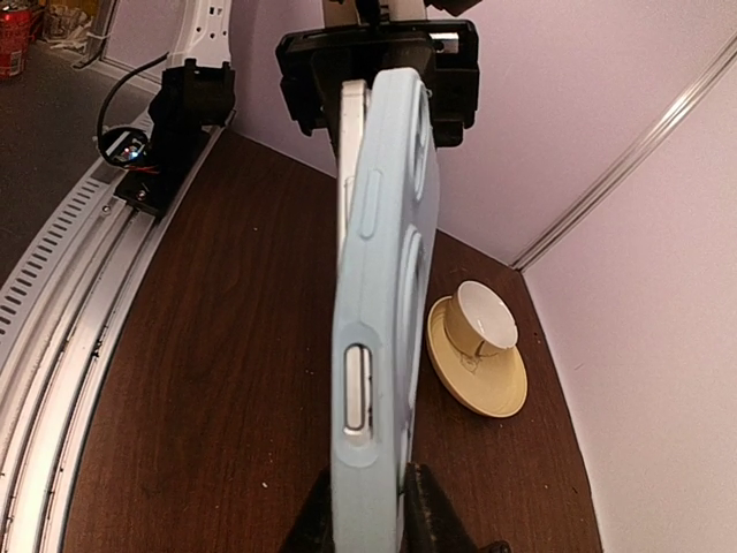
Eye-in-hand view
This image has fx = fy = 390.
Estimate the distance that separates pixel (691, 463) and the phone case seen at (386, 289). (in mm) 661
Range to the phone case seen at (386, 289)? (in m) 0.074
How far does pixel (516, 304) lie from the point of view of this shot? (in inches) 29.9
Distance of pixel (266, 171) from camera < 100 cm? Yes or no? yes
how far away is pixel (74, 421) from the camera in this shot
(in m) 0.229
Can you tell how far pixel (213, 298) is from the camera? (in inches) 15.1
